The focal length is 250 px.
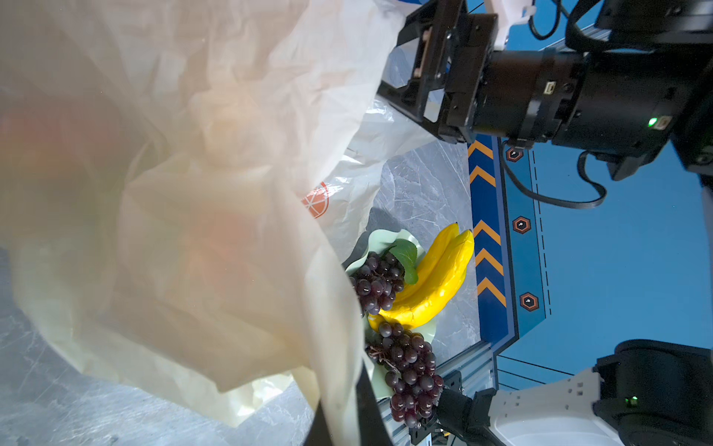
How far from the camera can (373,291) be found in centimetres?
32.4

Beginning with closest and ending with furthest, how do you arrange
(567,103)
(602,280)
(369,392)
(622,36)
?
1. (369,392)
2. (622,36)
3. (567,103)
4. (602,280)

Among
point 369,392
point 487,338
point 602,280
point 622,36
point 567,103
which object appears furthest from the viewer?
point 487,338

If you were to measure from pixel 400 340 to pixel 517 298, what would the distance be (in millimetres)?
514

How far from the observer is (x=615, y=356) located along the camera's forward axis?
282 millimetres

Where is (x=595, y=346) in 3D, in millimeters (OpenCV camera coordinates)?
(575, 276, 578)

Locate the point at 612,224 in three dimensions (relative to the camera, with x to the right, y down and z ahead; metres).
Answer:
(0.608, 0.012, 0.573)

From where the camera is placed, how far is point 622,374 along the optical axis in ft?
0.86

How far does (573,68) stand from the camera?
15.8cm

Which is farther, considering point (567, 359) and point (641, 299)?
point (567, 359)

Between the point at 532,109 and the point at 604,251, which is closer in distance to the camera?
the point at 532,109

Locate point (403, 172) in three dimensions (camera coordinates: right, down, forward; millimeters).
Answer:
(117, -92, 529)

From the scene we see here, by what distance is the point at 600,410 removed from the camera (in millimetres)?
256

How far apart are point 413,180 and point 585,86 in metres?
0.40

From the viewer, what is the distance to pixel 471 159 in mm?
825

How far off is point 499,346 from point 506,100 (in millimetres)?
768

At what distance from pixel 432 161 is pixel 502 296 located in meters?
0.43

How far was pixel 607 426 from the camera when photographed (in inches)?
9.86

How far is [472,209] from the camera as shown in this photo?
2.654 ft

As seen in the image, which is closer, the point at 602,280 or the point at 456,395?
the point at 456,395

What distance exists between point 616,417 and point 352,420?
1.125ft

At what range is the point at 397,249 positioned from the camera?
14.97 inches

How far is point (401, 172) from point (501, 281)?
0.47 m
